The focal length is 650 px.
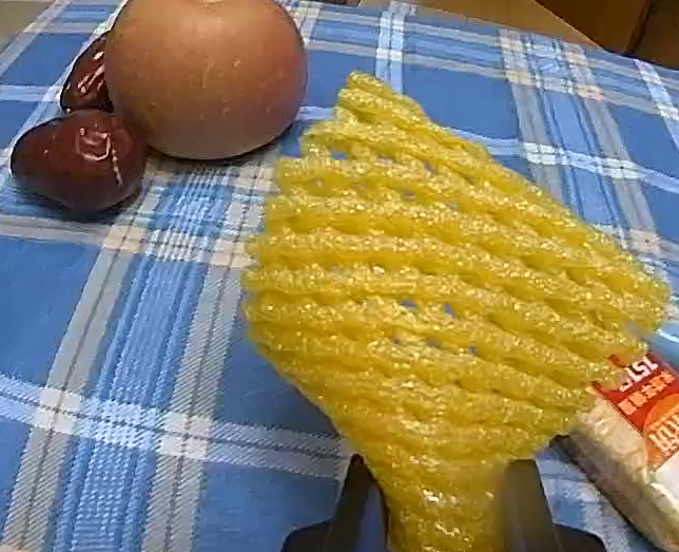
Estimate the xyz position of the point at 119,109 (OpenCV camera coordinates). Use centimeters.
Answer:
(-8.0, -5.9, 21.9)

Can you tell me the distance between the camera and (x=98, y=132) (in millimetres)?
206

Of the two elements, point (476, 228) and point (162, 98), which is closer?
point (476, 228)

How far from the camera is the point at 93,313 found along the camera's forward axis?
0.189 meters

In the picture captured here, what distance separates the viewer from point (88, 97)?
24.6cm

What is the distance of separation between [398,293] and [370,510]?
35 millimetres

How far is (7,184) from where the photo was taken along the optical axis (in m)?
0.226

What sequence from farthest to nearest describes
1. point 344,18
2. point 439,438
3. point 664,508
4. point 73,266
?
point 344,18, point 73,266, point 664,508, point 439,438

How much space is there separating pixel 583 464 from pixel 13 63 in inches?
12.22

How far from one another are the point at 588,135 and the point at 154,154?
19.1 centimetres

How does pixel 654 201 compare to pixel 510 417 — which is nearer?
pixel 510 417

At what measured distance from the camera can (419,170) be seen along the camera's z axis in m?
0.110

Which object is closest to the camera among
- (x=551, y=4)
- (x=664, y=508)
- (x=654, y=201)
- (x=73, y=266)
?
(x=664, y=508)

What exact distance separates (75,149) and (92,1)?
0.191 meters

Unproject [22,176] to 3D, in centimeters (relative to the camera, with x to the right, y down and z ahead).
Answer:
(-11.5, -3.6, 21.2)

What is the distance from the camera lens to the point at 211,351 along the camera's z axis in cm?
18.4

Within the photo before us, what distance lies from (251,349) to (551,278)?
100 mm

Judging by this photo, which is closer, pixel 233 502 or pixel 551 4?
pixel 233 502

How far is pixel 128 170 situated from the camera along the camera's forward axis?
20.8 centimetres

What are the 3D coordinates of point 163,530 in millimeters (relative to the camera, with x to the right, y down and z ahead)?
(-45, 61, 146)

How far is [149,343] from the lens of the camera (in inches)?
7.21

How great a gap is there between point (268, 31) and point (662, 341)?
0.549 ft

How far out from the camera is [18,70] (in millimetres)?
284
